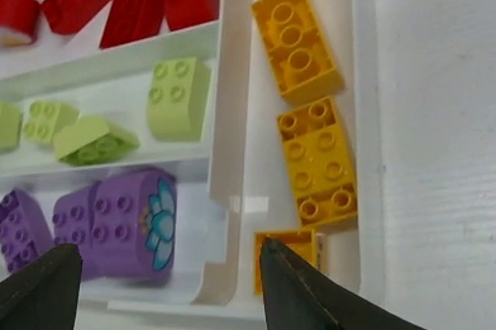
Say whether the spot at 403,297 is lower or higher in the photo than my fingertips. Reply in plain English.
In the photo, the spot at 403,297 appears lower than the fingertips.
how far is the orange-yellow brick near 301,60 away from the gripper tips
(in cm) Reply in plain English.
The separation between the fingertips and the orange-yellow brick near 301,60 measures 16.1 centimetres.
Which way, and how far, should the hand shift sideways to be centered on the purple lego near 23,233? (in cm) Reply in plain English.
The horizontal offset in the image from the tool tip to the purple lego near 23,233 is 10.6 centimetres left.
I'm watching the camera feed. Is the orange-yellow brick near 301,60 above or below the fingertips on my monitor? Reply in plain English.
The orange-yellow brick near 301,60 appears above the fingertips in the image.
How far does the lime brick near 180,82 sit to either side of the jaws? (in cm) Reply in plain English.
The left/right displacement of the lime brick near 180,82 relative to the tool tip is 0.2 centimetres right.
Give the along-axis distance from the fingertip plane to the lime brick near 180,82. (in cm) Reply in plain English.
Looking down the gripper's axis, the fingertips are behind the lime brick near 180,82 by 16.0 centimetres.
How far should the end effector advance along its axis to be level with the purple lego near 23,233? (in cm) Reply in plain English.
The remaining forward travel before the fingers are even with the purple lego near 23,233 is 11.4 centimetres.
